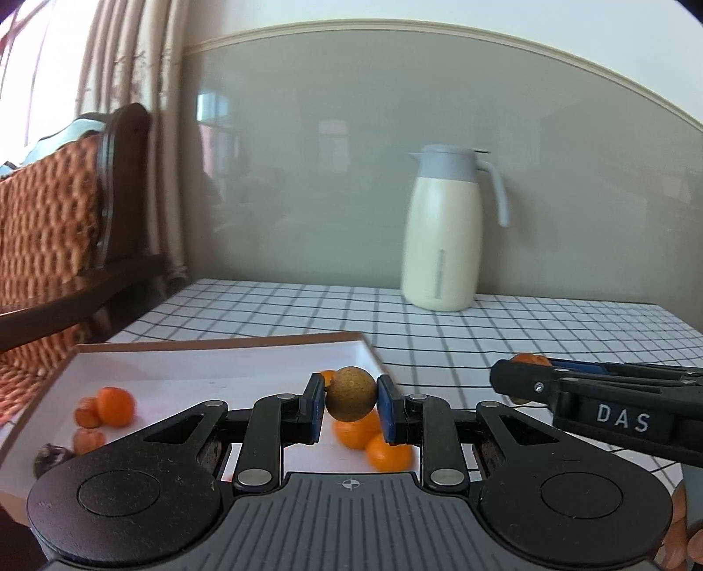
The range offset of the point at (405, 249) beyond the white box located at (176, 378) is 23.9 cm.
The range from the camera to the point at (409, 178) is 59.9 cm.
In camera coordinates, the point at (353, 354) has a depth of 34.7 cm.
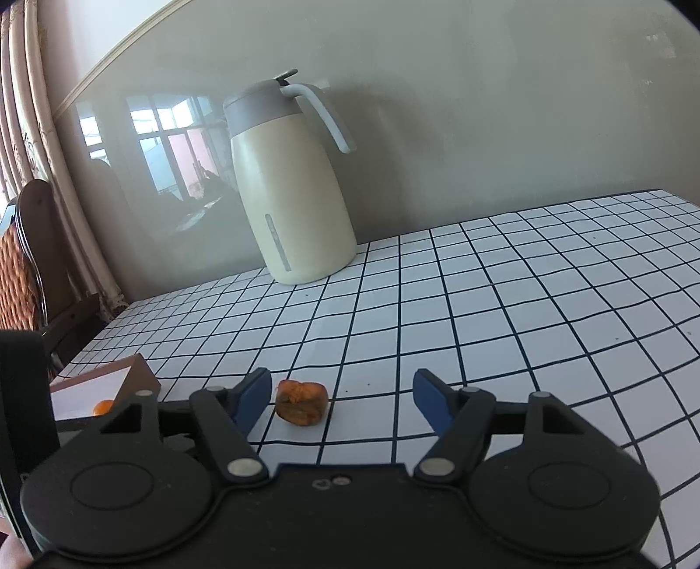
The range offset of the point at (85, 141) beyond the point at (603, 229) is 20.1 cm.
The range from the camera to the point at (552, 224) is 36.9 cm.
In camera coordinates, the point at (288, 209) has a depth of 39.0 cm.
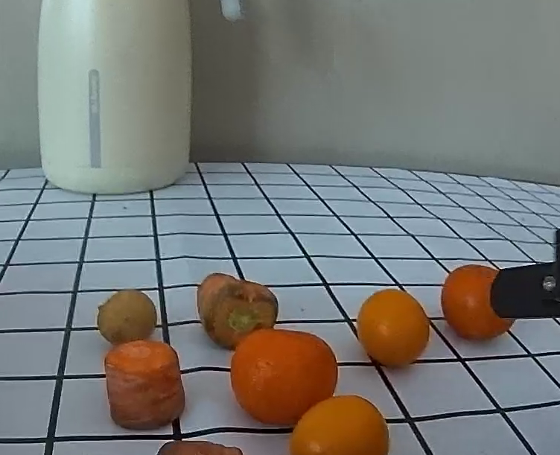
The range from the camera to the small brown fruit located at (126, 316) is 23.4 cm.
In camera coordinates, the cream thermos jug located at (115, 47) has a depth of 41.2 cm.
